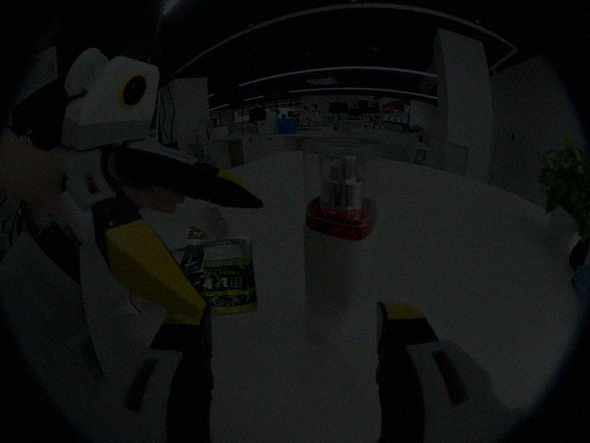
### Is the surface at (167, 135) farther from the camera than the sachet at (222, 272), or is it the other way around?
the surface at (167, 135)

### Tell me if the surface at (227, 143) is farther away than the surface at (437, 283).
yes

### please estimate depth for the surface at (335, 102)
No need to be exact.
4525 millimeters

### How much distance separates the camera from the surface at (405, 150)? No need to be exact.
941 millimeters

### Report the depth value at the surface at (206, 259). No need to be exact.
264 millimeters

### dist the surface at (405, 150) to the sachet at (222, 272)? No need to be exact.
1133 millimeters

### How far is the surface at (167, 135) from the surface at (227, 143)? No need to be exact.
1769 millimeters

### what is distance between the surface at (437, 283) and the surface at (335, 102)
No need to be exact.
5543 millimeters

